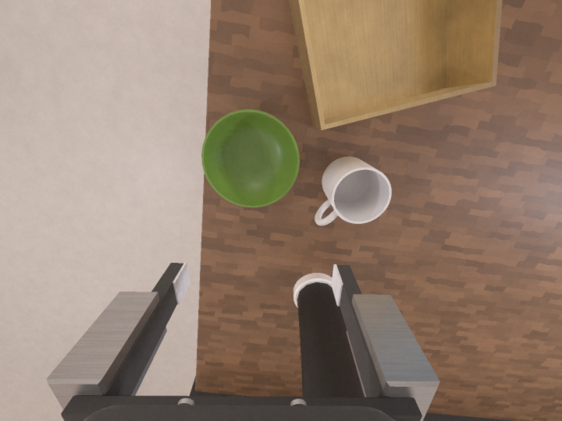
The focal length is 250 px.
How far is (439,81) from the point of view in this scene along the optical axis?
35.1 cm

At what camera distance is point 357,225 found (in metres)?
0.440

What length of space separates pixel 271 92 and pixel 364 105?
13.8cm

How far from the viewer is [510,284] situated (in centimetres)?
49.2

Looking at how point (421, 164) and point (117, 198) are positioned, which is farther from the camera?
point (117, 198)

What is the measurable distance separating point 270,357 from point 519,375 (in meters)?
0.604

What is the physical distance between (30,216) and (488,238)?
2068 millimetres

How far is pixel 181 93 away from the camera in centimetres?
118.3

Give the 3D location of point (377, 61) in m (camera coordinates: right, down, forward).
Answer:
(0.134, -0.208, 0.342)

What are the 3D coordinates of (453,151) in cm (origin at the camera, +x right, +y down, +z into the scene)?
(27.6, -9.4, 39.2)

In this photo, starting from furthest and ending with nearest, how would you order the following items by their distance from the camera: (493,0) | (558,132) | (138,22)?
1. (138,22)
2. (558,132)
3. (493,0)

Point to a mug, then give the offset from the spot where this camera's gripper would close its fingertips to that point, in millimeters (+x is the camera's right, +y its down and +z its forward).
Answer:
(353,192), offset (134, -69, 263)

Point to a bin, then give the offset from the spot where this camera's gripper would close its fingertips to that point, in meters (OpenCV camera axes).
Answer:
(393, 54), offset (0.166, -0.254, 0.190)

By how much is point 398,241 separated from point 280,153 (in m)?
0.270

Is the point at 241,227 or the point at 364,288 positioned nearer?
the point at 241,227

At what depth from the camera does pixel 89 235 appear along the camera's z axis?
1468 mm

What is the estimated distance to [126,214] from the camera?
141.7cm

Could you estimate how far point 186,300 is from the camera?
1.656 metres

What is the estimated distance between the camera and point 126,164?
130.9 cm

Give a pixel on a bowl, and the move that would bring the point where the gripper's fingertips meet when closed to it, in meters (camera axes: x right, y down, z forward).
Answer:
(250, 158), offset (-0.037, -0.120, 0.241)
